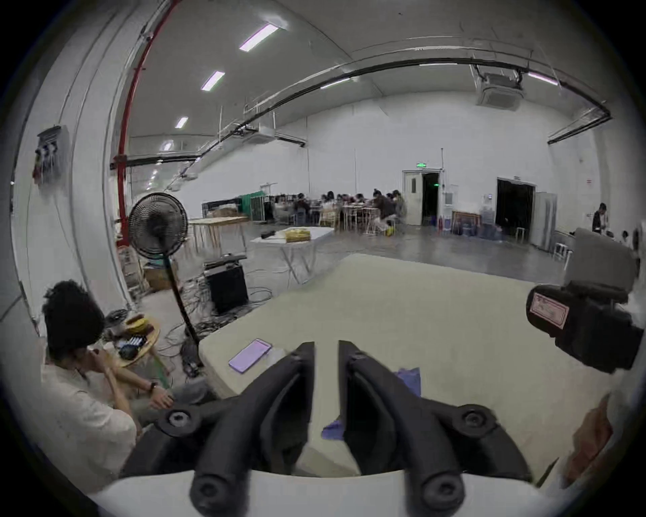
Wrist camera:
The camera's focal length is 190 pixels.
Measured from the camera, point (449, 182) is 5.4 m away.
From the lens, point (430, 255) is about 3.4 m away.
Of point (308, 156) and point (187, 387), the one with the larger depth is point (308, 156).
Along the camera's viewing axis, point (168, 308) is 1.7 m out.
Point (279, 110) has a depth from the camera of 6.8 m.
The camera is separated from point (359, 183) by 7.4 m.
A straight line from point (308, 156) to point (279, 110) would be 2.6 m long.
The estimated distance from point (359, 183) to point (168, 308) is 7.5 m.
